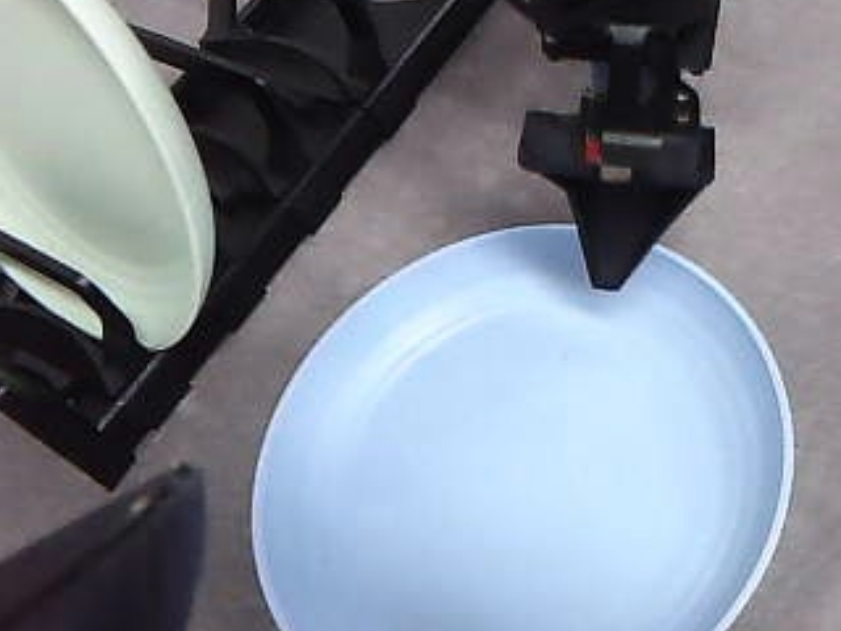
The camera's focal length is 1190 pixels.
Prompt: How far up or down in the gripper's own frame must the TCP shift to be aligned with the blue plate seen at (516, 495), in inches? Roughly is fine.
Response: down: 7

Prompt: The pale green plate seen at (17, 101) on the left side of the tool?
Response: Yes.

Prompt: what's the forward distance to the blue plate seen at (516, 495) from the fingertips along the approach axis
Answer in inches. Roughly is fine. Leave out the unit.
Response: 11

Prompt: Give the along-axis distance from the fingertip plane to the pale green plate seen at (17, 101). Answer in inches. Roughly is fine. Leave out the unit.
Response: 14

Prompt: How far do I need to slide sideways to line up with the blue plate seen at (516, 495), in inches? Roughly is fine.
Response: left: 1

